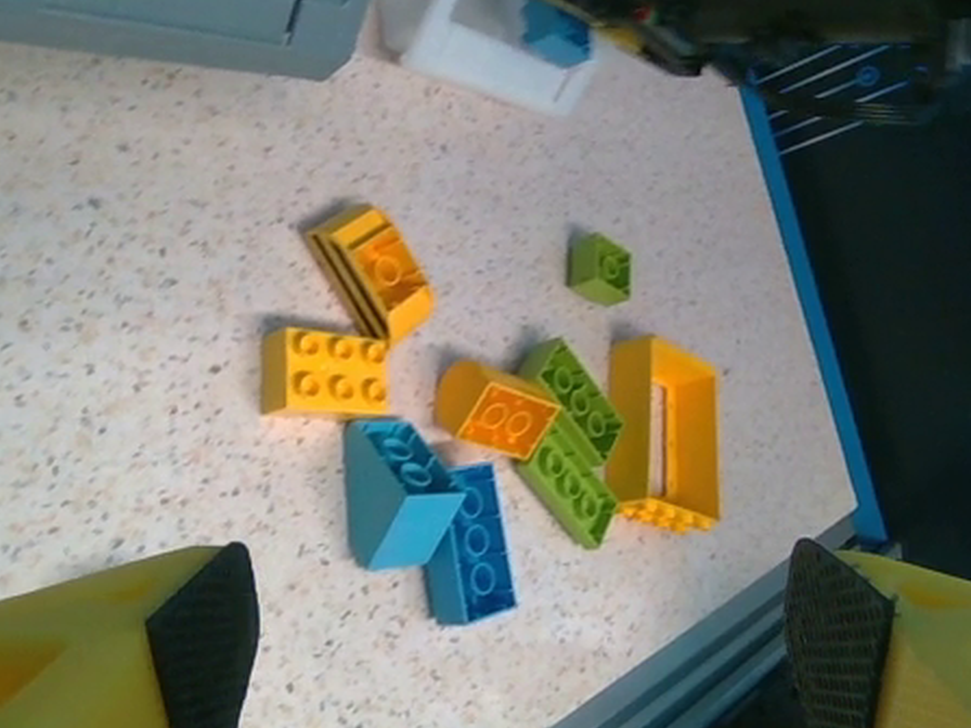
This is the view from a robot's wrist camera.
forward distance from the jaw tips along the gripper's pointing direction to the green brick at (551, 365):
30.7 centimetres
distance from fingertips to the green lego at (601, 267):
39.9 centimetres
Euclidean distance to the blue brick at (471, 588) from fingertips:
27.7 centimetres
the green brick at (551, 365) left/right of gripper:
right
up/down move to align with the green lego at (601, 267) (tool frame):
down by 14.0 centimetres
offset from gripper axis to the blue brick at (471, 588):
left by 2.2 centimetres and down by 20.2 centimetres
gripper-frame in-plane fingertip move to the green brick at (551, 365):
right by 1.4 centimetres and down by 16.6 centimetres
